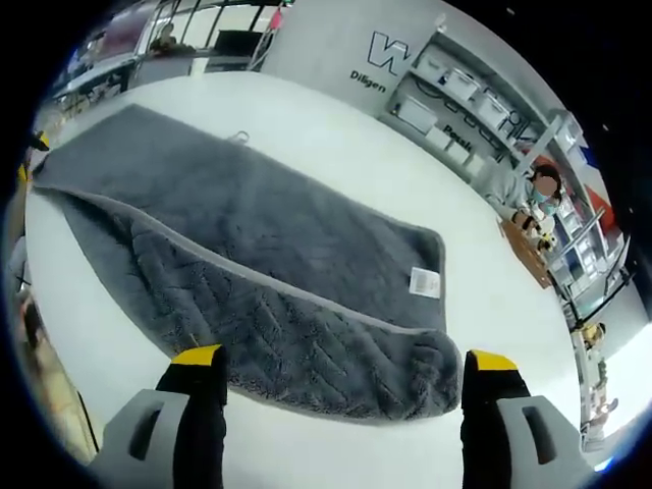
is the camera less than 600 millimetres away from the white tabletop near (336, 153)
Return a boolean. True
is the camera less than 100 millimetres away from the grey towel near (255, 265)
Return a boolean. False
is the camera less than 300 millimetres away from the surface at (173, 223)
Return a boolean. True
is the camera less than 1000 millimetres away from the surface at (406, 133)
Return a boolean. False
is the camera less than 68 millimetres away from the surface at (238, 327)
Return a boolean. False
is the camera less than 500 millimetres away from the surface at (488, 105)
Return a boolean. False
